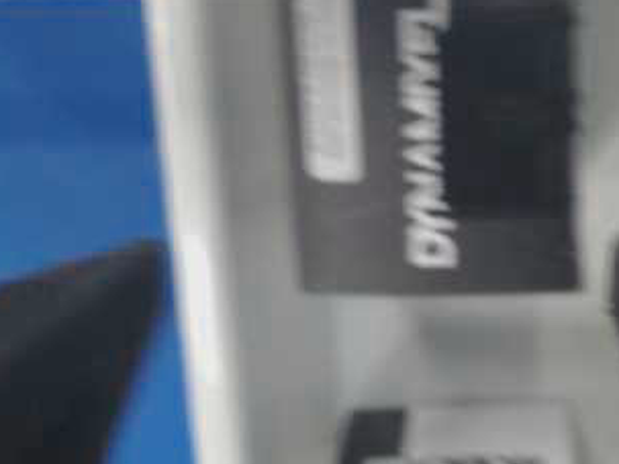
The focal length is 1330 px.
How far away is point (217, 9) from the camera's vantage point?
22.4cm

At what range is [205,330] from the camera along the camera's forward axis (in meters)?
0.239

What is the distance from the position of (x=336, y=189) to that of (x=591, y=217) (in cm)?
7.1

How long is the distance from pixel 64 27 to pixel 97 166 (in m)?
0.029

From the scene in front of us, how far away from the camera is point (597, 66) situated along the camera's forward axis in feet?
0.823

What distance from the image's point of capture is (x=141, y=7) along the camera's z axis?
25.9 centimetres

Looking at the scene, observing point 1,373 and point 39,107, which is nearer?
point 1,373

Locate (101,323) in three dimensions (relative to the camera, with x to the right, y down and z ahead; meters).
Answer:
(-0.020, 0.009, 0.132)

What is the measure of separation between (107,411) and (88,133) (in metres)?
0.142

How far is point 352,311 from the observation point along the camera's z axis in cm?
27.4

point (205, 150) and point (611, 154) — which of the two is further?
point (611, 154)

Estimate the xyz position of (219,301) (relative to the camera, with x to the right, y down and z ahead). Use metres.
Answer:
(-0.016, 0.012, 0.236)

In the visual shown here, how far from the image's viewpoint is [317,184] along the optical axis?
0.693 feet

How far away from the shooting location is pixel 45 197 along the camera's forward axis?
10.95 inches

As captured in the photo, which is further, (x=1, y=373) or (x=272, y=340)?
(x=272, y=340)

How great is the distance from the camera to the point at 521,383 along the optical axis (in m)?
0.275

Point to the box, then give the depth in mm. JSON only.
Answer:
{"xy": [436, 133], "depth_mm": 205}

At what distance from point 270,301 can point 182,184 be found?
0.038 meters
